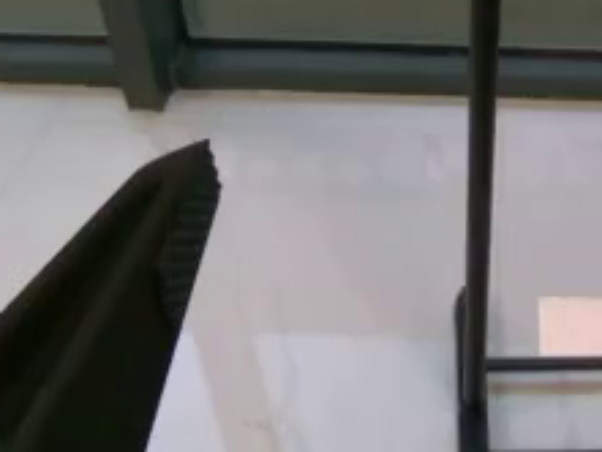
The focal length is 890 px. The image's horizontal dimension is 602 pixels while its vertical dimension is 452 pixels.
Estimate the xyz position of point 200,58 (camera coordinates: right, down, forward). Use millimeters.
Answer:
(-176, -306, 1679)

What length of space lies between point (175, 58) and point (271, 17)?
0.187m

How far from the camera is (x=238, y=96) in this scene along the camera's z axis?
1658 millimetres

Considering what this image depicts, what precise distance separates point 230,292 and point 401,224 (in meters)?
0.277

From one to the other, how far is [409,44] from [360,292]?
0.588 metres

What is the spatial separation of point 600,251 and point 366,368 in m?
0.406

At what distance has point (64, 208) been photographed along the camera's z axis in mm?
1460

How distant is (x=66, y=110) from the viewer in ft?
5.457

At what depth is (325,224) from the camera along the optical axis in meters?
1.381

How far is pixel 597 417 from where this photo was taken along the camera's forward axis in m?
1.072

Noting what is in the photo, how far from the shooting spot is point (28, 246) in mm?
1394

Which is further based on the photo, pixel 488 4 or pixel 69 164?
pixel 69 164

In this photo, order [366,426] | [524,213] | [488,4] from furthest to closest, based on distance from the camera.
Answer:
1. [524,213]
2. [366,426]
3. [488,4]

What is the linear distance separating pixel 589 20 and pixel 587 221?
445 mm

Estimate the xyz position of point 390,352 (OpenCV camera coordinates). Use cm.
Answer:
(12.2, 16.9, 118.3)

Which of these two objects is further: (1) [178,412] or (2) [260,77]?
(2) [260,77]

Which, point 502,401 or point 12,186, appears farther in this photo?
point 12,186

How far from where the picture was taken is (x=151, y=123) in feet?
5.281

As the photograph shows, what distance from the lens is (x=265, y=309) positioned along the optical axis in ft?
4.141

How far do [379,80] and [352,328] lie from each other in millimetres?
571

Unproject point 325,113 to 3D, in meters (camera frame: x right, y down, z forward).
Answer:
(0.048, -0.201, 1.603)

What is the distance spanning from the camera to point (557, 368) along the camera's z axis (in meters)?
1.110

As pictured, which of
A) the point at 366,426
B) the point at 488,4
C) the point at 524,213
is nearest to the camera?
the point at 488,4
